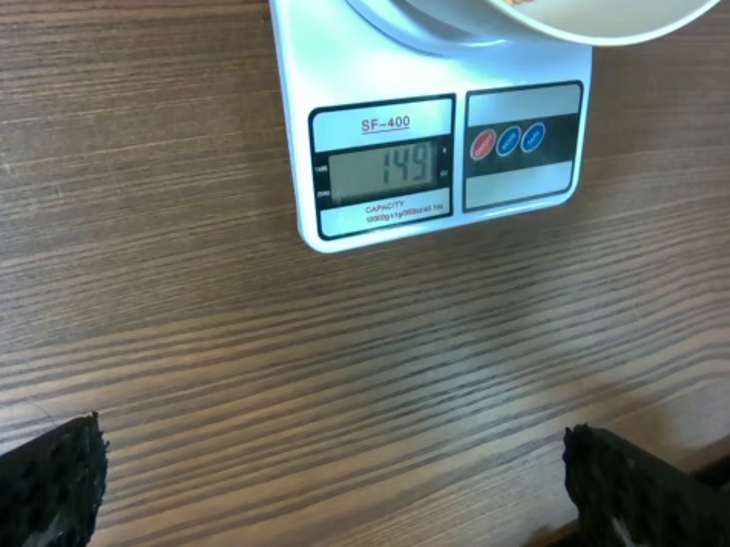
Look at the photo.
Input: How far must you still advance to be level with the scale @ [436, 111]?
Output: 0.152 m more.
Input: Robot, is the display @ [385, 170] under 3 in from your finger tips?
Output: Nope.
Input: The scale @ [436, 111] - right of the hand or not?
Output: Yep.
